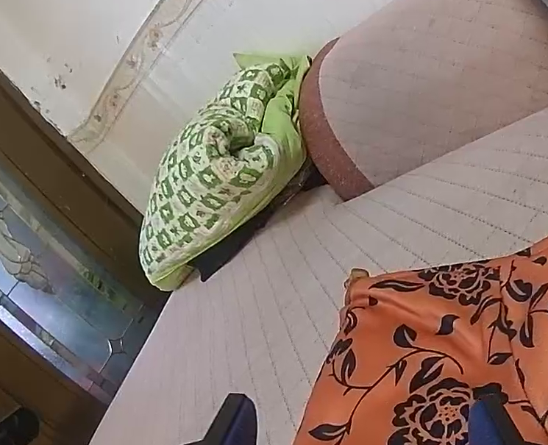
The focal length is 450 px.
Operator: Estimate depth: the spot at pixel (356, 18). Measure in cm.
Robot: 91.6 cm.
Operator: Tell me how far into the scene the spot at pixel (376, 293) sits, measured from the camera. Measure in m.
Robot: 0.367 m.
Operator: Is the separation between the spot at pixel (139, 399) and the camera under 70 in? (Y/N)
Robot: Y.
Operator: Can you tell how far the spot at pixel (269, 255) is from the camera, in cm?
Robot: 80.2 cm.
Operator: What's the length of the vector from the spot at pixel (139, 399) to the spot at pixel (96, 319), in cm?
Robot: 63.3 cm.
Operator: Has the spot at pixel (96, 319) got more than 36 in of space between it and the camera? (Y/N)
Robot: Y.
